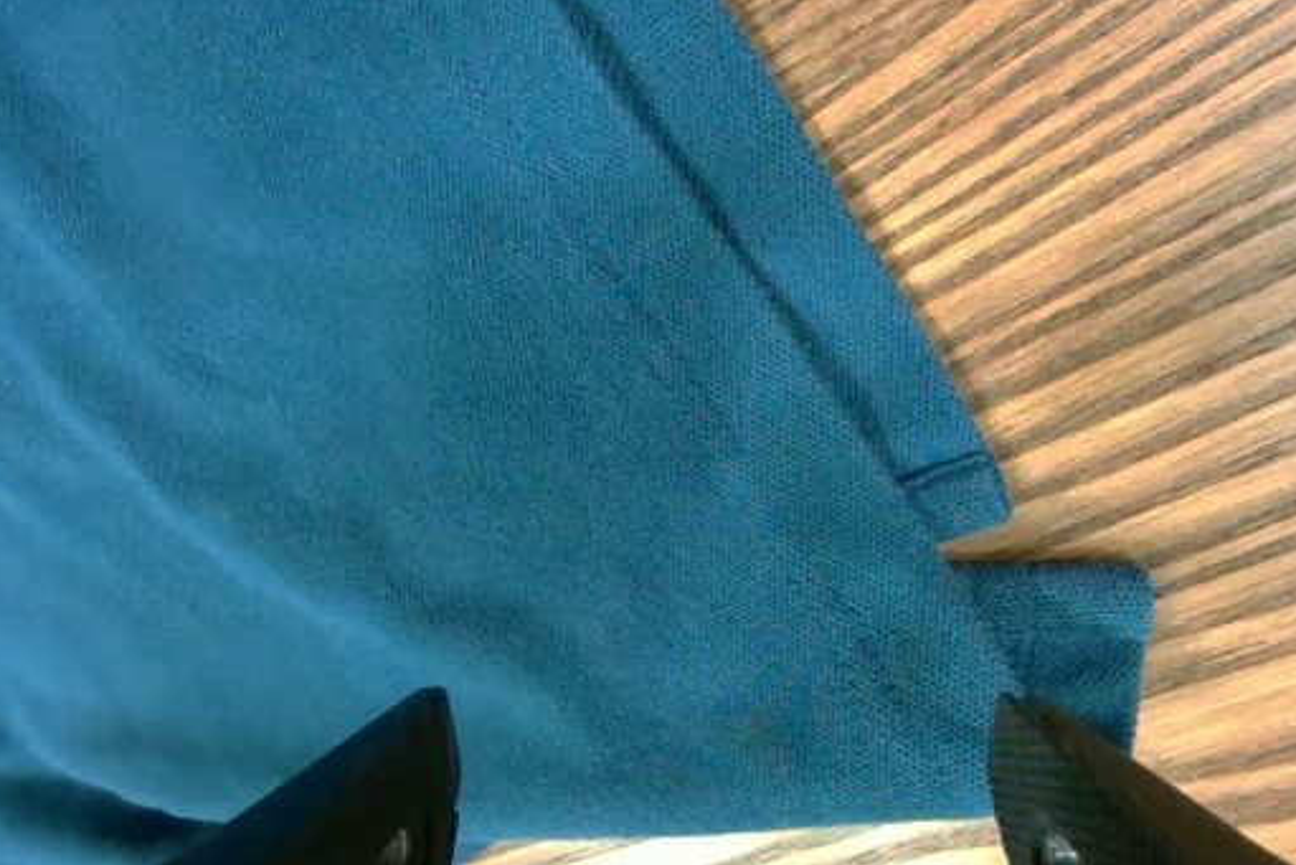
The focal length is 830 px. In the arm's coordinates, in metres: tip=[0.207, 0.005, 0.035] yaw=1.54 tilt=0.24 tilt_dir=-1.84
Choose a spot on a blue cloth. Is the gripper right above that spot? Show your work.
Blue cloth: pixel (450, 396)
Where the gripper would land: (807, 545)
Gap right in the image: about -0.065 m
Gap up in the image: about 0.019 m
Image right, in the arm's axes = (cos(yaw), sin(yaw)) = (cos(1.54), sin(1.54)) = (0.031, 1.000)
Image up, in the arm's axes = (-sin(yaw), cos(yaw)) = (-1.000, 0.031)
Move = gap right * image right + gap up * image up = -0.065 * (0.031, 1.000) + 0.019 * (-1.000, 0.031) = (-0.021, -0.064) m
New position = tip + move = (0.207, 0.005) + (-0.021, -0.064) = (0.186, -0.059) m
Length of the move = sqrt((-0.021)^2 + (-0.064)^2) = 0.067 m
Lined up (within 0.02 m)? 0.067 >= 0.02, so no
